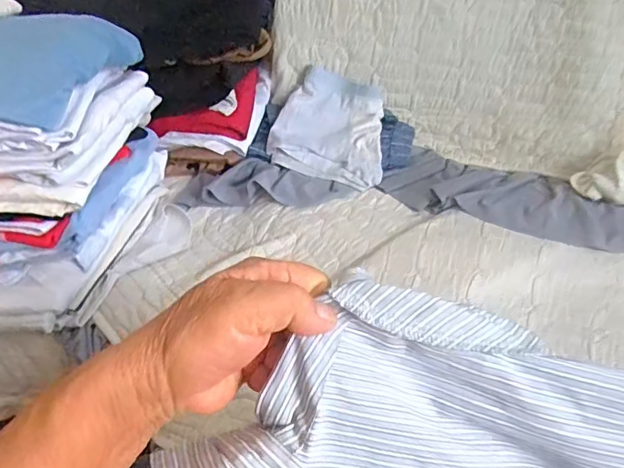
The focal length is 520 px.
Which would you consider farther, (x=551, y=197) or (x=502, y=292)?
(x=551, y=197)

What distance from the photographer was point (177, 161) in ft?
2.81

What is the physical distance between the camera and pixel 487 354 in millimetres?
262

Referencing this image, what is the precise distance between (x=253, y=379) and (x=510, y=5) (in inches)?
29.69

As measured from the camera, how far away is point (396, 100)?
0.89 m

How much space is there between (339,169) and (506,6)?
1.189 ft

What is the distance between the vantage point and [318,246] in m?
0.69

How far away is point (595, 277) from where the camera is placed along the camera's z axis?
0.64 metres

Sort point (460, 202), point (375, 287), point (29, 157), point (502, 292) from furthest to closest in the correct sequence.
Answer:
point (460, 202) → point (502, 292) → point (29, 157) → point (375, 287)

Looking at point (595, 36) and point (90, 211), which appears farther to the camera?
point (595, 36)

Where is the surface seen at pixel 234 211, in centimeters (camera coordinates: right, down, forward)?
(-11.7, -3.5, 78.1)

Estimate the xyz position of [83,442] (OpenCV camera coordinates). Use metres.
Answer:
(-0.101, 0.093, 0.229)

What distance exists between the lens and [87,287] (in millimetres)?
647

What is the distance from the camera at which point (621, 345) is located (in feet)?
1.88

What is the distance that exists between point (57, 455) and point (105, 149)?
463 mm

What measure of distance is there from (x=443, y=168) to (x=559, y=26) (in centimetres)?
27.8

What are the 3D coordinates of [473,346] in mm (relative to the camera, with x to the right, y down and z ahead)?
(82, 57, 262)

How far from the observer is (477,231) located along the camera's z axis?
68.3cm

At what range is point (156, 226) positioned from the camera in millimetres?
765

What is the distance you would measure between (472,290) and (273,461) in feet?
1.42

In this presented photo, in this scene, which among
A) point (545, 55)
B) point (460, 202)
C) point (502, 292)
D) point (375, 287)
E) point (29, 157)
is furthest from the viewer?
point (545, 55)

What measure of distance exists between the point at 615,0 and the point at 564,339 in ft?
1.77

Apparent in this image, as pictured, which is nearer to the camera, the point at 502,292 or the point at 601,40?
the point at 502,292
